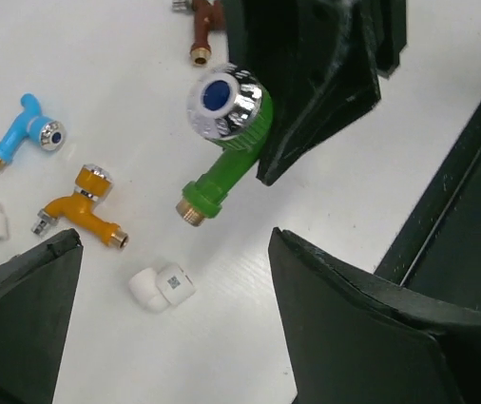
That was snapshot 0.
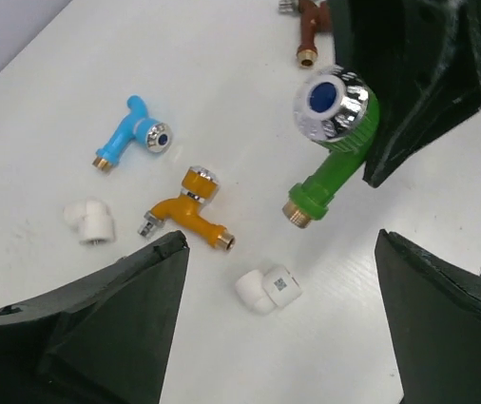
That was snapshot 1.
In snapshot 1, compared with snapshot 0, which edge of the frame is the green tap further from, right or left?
left
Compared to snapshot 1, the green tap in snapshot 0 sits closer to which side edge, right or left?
left
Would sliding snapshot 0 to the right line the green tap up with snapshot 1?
yes
